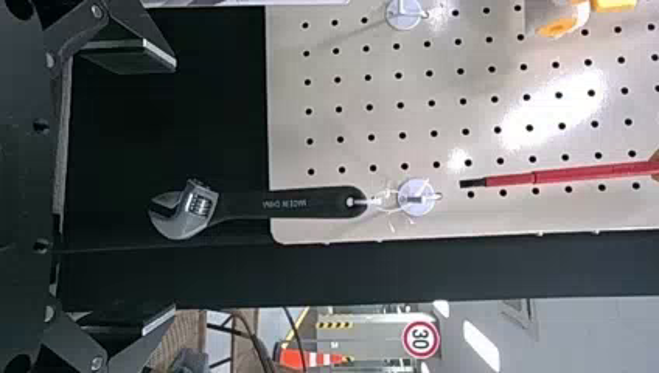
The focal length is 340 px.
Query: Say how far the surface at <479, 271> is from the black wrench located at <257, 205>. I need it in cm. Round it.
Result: 24 centimetres
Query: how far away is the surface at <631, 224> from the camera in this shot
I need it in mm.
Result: 305 millimetres
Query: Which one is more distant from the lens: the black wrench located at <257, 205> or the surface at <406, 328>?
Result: the surface at <406, 328>
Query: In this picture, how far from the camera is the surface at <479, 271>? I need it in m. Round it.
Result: 0.34 metres
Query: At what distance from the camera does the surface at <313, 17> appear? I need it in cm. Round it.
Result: 34 centimetres
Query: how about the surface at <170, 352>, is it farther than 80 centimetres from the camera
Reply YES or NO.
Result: YES
